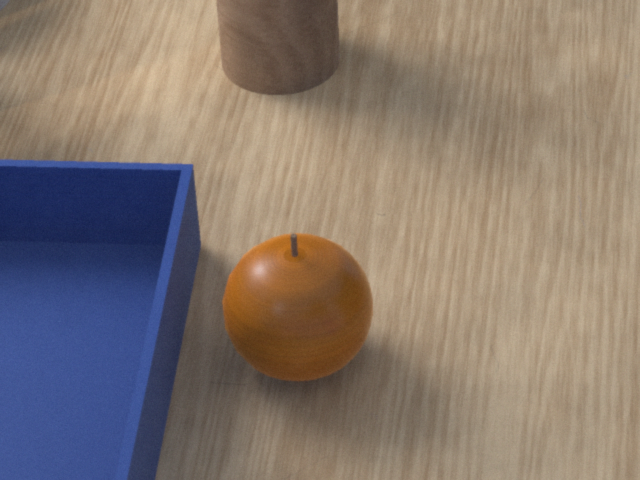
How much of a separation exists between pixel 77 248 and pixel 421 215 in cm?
15.3

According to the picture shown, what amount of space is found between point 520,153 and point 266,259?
0.18m

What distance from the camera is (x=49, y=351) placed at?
2.852 feet

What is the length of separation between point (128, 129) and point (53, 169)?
9.8 cm

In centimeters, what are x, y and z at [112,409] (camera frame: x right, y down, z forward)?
(-8.4, 6.8, 84.2)

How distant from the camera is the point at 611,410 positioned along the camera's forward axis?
83.5 centimetres

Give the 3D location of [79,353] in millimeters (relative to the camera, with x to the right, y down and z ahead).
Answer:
(-100, 47, 868)

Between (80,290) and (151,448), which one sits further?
(80,290)

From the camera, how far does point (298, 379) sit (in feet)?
2.75

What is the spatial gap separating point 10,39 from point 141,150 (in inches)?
4.64

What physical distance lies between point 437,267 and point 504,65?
0.15m

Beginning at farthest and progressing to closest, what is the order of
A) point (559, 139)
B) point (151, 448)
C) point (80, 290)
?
point (559, 139) → point (80, 290) → point (151, 448)

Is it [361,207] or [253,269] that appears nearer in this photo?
[253,269]

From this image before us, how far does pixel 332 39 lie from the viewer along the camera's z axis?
1002 mm

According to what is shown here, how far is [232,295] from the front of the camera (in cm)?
83.2

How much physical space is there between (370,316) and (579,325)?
9.5 centimetres

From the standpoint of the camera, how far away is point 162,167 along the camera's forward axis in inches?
35.09

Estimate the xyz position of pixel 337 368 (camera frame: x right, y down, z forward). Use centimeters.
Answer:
(0.7, 5.2, 83.9)

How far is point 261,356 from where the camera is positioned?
82.8 cm

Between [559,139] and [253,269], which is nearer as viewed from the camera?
[253,269]

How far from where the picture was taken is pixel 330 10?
990 millimetres

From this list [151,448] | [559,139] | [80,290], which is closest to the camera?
[151,448]

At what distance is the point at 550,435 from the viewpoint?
2.710 feet
